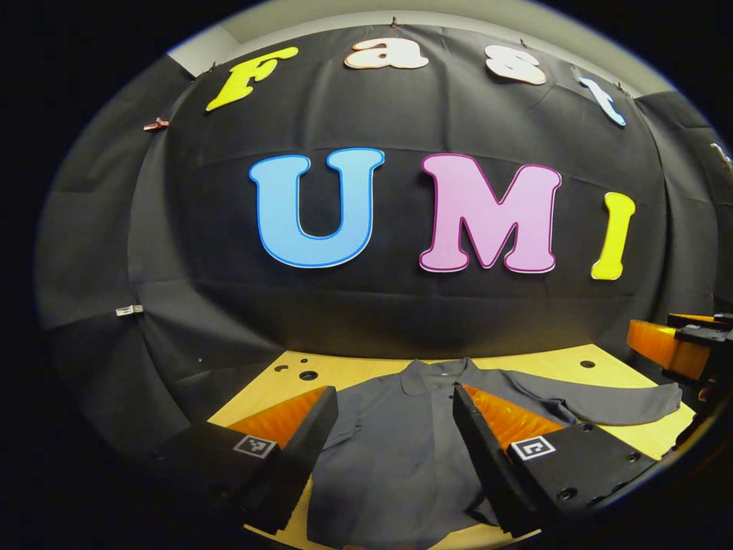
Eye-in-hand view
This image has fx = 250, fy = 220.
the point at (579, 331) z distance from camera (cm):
53
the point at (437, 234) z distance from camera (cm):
52
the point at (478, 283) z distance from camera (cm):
55
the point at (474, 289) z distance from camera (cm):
56
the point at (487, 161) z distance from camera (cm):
46
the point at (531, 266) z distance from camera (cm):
50
